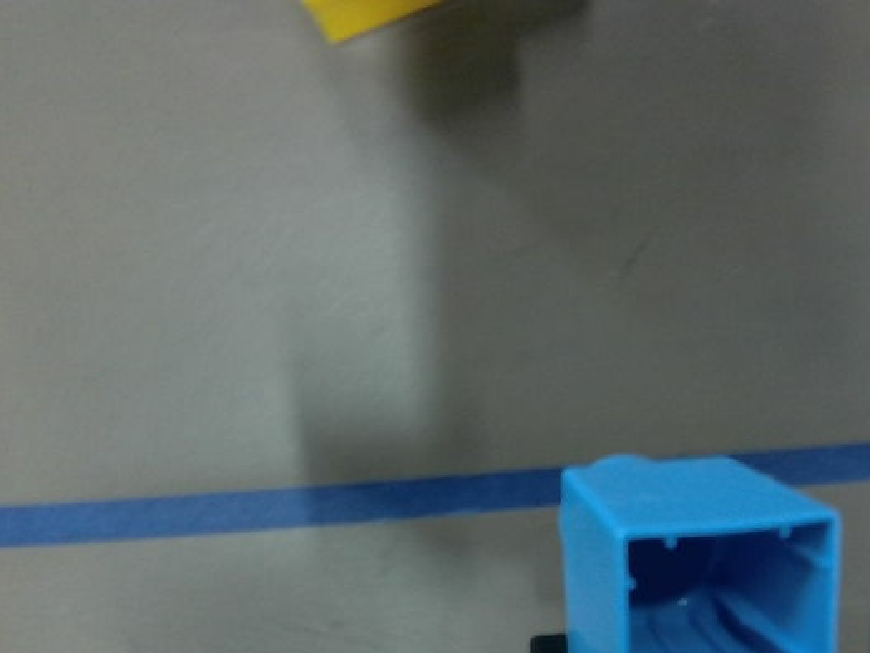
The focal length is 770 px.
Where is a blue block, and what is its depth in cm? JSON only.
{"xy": [701, 565], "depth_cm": 15.1}
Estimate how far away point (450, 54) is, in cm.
16.1
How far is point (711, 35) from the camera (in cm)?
16.4
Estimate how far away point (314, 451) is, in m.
0.177
